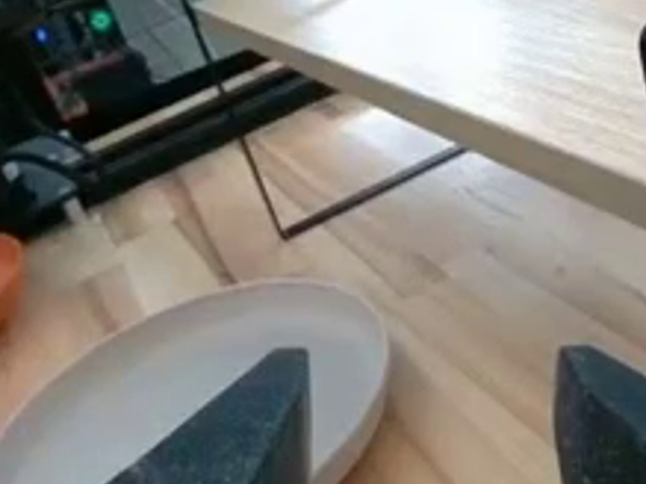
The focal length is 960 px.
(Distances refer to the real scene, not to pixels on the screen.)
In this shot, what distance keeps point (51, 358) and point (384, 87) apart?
32.7 centimetres

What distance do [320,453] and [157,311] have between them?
156 mm

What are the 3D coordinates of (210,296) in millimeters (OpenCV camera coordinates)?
(-58, 28, 505)

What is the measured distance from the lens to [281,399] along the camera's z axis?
0.298 feet

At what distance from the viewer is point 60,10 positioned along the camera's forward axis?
60.1cm

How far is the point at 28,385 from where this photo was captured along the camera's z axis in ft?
1.718

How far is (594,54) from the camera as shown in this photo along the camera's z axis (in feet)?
0.807

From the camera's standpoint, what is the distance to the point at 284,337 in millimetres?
473

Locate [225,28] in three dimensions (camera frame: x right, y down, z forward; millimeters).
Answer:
(-46, -102, 455)

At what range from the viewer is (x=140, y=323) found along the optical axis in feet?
1.653

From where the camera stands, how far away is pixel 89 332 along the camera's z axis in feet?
1.812

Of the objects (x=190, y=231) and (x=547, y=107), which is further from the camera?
(x=190, y=231)

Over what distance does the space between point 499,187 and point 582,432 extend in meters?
0.454

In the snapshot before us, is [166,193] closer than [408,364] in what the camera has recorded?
No

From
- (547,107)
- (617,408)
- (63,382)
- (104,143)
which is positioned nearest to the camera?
(617,408)

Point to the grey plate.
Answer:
(190, 405)

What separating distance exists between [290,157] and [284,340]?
0.252 m

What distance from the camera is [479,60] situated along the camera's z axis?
269mm
